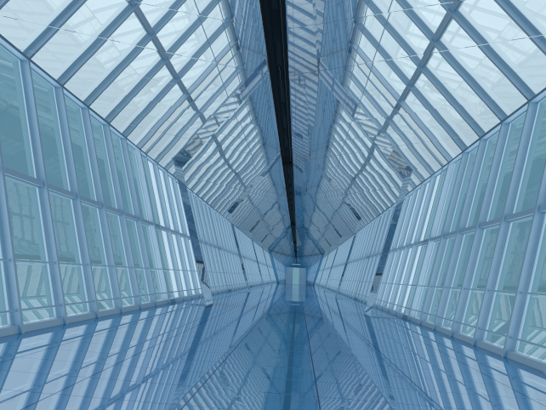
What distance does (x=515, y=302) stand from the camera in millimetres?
12107

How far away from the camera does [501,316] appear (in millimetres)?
26336

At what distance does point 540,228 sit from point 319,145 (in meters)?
5.16

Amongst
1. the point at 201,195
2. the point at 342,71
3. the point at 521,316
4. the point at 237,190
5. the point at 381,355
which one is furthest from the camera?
the point at 201,195

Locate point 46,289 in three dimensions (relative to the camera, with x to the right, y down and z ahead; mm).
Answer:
(-8569, 3119, 28154)

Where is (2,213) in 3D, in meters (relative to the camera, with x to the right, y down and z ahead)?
(-3.91, 0.13, 10.48)

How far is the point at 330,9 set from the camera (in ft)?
24.4

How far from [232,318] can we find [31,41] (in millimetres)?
8231

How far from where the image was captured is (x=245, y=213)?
4006cm

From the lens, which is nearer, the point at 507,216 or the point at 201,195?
the point at 507,216

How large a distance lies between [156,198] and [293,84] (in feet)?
43.9

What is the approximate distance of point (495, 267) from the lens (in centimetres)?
1417

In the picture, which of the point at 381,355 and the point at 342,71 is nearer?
the point at 342,71

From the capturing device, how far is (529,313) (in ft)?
84.9

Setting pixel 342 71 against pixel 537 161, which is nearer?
pixel 342 71

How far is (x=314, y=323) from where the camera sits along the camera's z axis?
17249 millimetres

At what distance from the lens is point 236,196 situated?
101 ft

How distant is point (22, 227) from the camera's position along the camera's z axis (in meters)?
29.2

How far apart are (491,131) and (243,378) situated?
11.7 meters

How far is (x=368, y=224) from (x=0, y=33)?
32.4 m

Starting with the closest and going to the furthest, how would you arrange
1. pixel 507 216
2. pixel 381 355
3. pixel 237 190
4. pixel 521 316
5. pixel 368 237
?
pixel 381 355 < pixel 521 316 < pixel 507 216 < pixel 237 190 < pixel 368 237

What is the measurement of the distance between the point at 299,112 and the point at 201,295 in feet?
38.0

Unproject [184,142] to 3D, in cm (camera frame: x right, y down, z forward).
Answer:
(-226, -158, 1862)
